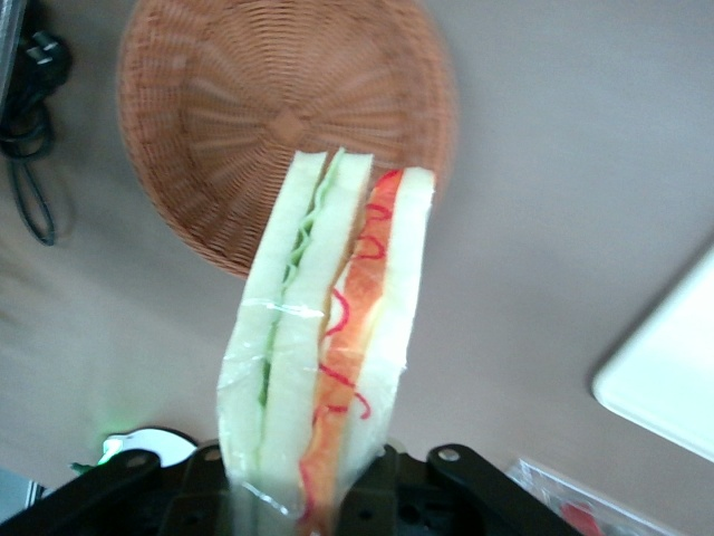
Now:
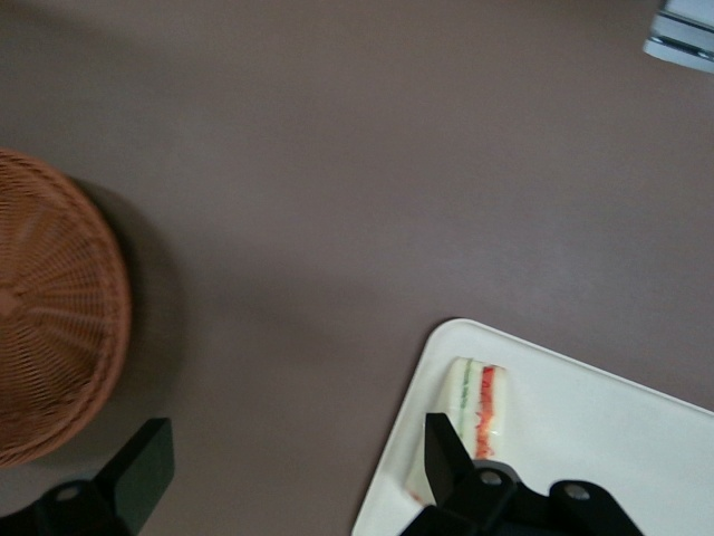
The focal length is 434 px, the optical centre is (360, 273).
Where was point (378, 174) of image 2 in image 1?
out of view
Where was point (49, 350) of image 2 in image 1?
hidden
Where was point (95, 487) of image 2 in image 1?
on the gripper
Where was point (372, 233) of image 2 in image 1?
out of view
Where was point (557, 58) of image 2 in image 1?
out of view
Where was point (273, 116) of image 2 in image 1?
out of view
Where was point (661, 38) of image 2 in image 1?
out of view
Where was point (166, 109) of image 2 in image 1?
out of view
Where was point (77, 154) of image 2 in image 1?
out of view
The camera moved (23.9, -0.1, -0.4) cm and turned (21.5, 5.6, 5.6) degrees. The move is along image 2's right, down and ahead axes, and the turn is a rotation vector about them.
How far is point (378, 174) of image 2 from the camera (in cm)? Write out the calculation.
In image 1: out of view, so can't triangulate
Depth ≈ 41.4 cm
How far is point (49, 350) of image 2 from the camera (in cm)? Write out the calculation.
In image 1: hidden, so can't triangulate
Depth ≈ 42.4 cm
